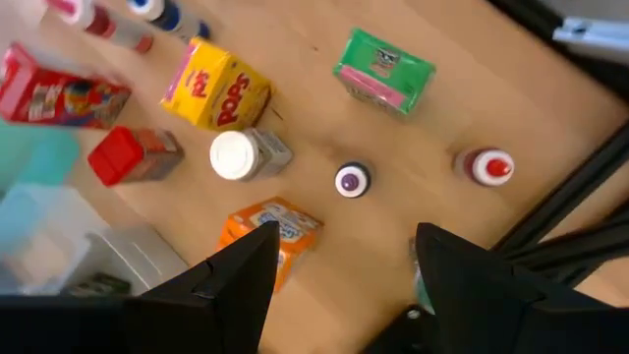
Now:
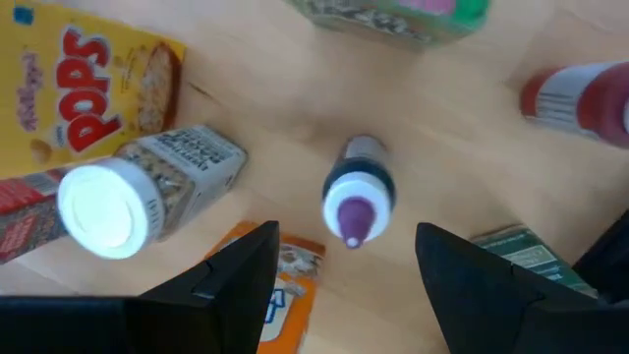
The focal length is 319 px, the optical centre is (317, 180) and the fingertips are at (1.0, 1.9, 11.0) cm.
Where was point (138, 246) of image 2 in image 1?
[242, 174]
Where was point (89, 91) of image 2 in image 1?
[234, 99]
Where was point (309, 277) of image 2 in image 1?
[312, 231]
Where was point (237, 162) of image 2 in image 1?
[288, 157]
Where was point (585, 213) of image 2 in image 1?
[481, 234]
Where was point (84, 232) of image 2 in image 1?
[217, 161]
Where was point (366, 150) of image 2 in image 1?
[362, 162]
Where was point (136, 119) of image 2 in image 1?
[243, 119]
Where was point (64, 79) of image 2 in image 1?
[230, 91]
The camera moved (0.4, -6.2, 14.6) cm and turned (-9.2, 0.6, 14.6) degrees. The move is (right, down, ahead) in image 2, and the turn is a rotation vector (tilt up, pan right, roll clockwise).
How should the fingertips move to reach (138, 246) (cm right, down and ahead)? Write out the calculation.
Same point in image 1: (242, 174)
Lens distortion: small
Without the rotation = (242, 174) rotated by (9.2, -0.6, -14.6) degrees = (232, 143)
Shift in y = 143 - 246 = -103 px
Pixels from centre = 143 - 180 = -37 px
Depth = (focal length × move down - pixels from centre × move ahead) / shift = (319 × (-6.2) - (-37) × 14.6) / (-103) = (-1977.8 - (-540.2)) / (-103) = -1437.6 / (-103) = 14.0 cm
Right of the camera = (x - centre x) × depth / focal length = (138 - 317) × 14.0 / 319 = -7.9 cm
Down from the camera = (y - centre y) × depth / focal length = (246 - 180) × 14.0 / 319 = 2.9 cm
Offset = (right, down, depth) - fingertips = (-7.9, 2.9, 14.0) - (1.0, 1.9, 11.0) = (-8.9, 1.0, 3.0) cm
Between the fingers? no
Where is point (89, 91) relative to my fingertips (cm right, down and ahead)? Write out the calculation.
Same point in image 1: (234, 99)
Lens distortion: small
Without the rotation = (234, 99) rotated by (9.2, -0.6, -14.6) degrees = (201, 68)
Shift in x = 201 - 89 = 112 px
Pixels from centre = 201 - 317 = -116 px
Depth = (focal length × move right - pixels from centre × move ahead) / shift = (319 × 0.4 - (-116) × 14.6) / 112 = (127.6 - (-1693.6)) / 112 = 1821.2 / 112 = 16.3 cm
Right of the camera = (x - centre x) × depth / focal length = (89 - 317) × 16.3 / 319 = -11.7 cm
Down from the camera = (y - centre y) × depth / focal length = (91 - 180) × 16.3 / 319 = -4.5 cm
Offset = (right, down, depth) - fingertips = (-11.7, -4.5, 16.3) - (1.0, 1.9, 11.0) = (-12.7, -6.4, 5.3) cm
Between the fingers? no
